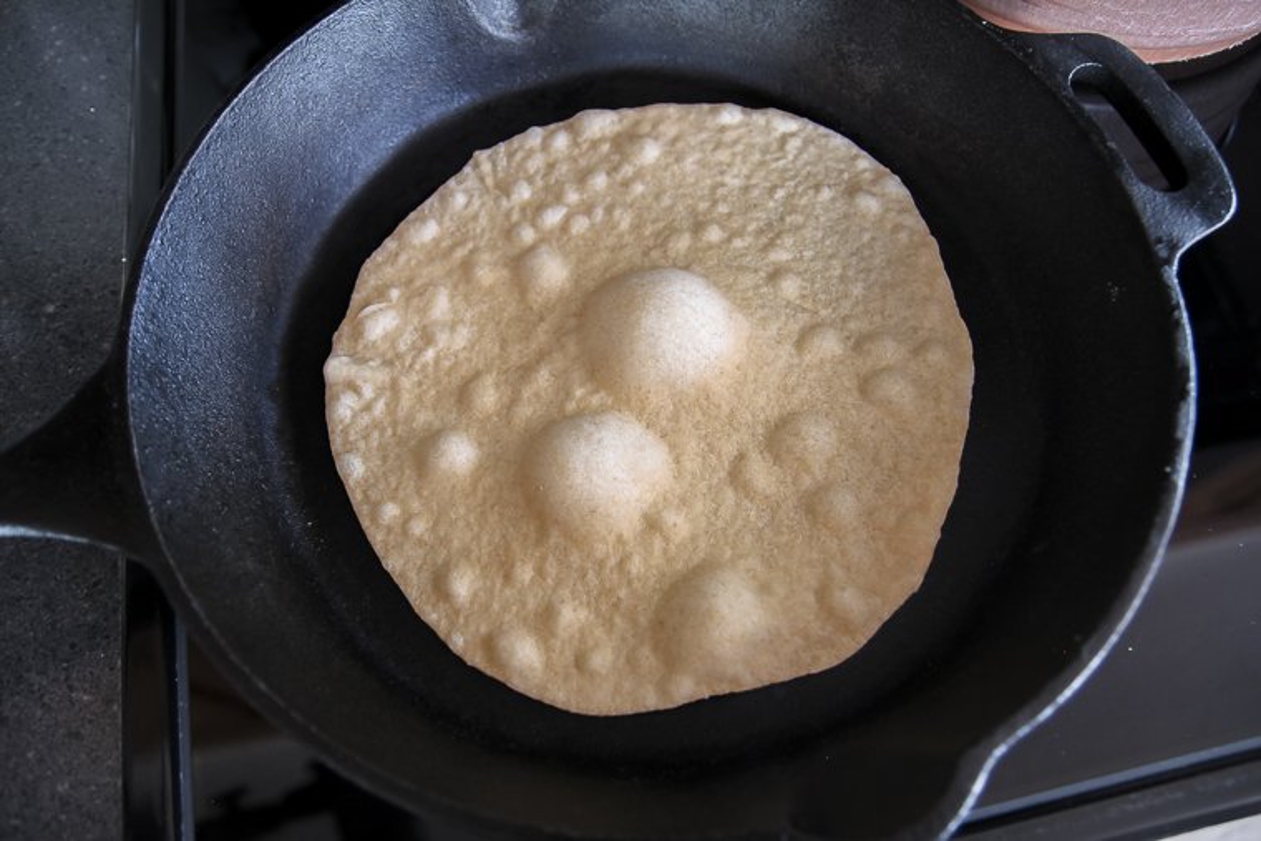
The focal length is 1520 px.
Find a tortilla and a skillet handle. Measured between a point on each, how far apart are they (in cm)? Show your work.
Tortilla: at (654, 403), depth ~ 45.5 cm
Skillet handle: at (1152, 130), depth ~ 46.1 cm
Offset in the image plane ~ 17.3 cm
Depth offset = 46.1 - 45.5 = 0.6 cm
Distance = sqrt(offset in the image plane**2 + depth offset**2) = sqrt(17.3**2 + 0.6**2) = 17.3 cm
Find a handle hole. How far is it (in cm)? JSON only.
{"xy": [1129, 128], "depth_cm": 50.2}
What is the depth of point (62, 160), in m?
0.533
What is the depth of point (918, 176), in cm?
50.3
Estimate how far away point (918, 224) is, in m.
0.484
